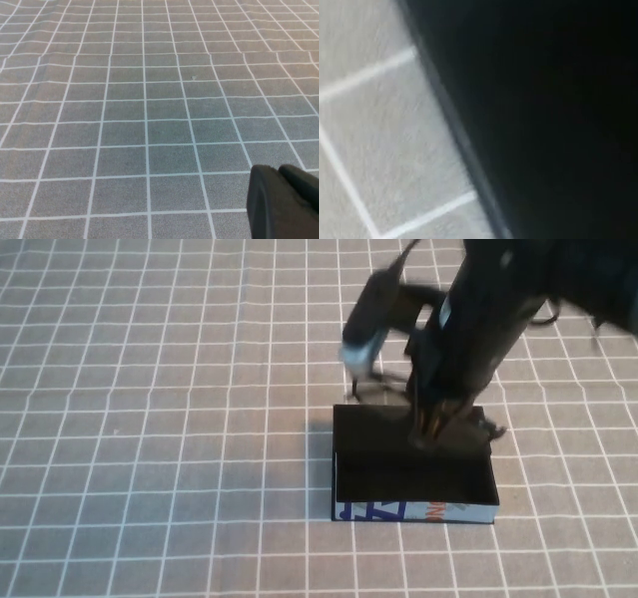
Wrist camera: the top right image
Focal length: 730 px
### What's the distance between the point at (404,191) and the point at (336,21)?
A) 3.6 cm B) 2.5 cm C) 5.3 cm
C)

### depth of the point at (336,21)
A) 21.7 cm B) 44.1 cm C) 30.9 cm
A)

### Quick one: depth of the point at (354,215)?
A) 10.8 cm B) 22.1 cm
B)

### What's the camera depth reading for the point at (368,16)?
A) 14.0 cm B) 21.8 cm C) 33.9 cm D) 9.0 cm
B)

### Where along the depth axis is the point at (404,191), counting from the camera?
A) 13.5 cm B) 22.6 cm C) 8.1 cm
B)

